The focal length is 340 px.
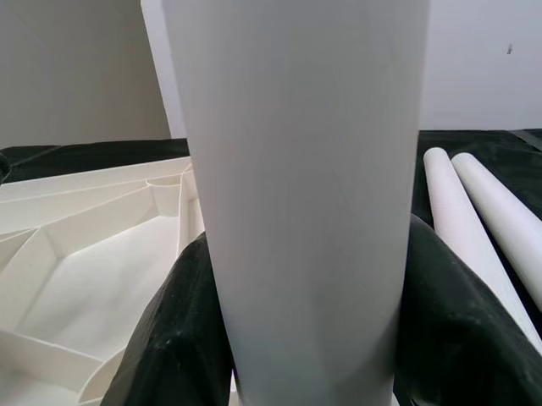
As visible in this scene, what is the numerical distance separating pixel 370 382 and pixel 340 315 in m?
0.018

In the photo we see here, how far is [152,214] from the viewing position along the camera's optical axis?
0.335 m

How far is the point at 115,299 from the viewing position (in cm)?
25.1

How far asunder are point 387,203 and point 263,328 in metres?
0.030

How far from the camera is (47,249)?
286 mm

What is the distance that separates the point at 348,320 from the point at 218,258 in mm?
24

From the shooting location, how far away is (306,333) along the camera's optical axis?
5.7 centimetres

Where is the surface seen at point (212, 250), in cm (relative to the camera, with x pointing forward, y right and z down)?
(6.2, -1.1, 0.9)

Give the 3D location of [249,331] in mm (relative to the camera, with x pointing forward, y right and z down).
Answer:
(61, -4, 24)

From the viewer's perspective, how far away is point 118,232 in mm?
320

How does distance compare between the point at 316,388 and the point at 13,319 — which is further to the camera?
the point at 13,319

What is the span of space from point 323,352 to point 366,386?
0.53 inches

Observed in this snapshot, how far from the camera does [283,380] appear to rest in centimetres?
6.2

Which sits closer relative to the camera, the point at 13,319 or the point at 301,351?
the point at 301,351

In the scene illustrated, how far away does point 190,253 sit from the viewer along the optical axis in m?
0.073

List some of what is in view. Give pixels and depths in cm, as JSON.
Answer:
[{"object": "leg", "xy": [305, 194], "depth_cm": 5.2}]

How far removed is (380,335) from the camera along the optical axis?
6.0cm
